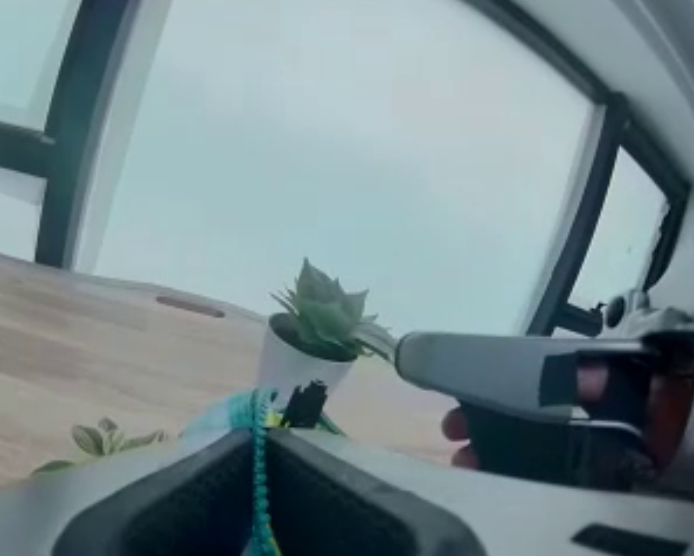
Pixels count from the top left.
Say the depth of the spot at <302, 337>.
35.8cm
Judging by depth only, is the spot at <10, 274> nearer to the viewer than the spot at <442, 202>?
Yes
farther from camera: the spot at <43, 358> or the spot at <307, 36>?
The spot at <307, 36>
